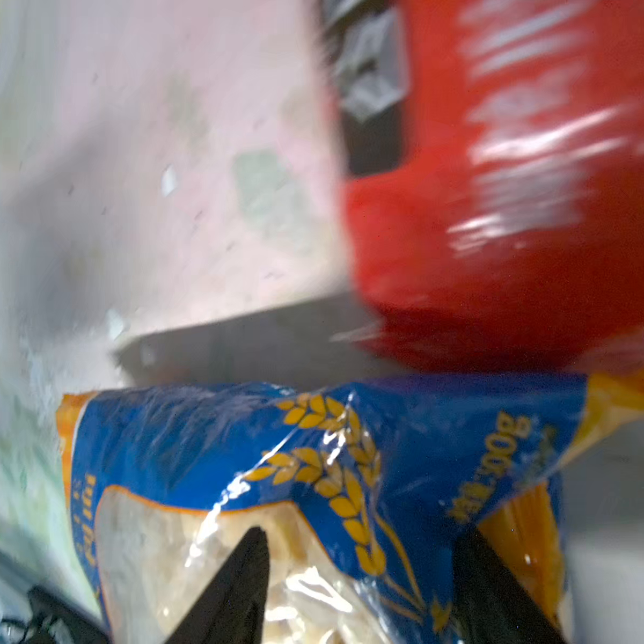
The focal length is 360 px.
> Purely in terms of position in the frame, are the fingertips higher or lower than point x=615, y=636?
higher
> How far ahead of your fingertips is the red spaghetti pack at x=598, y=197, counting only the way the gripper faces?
~34 mm
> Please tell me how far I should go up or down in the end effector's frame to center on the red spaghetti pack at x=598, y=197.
76 mm up
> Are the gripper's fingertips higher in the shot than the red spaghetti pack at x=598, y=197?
nope
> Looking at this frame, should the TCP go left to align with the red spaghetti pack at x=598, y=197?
nope
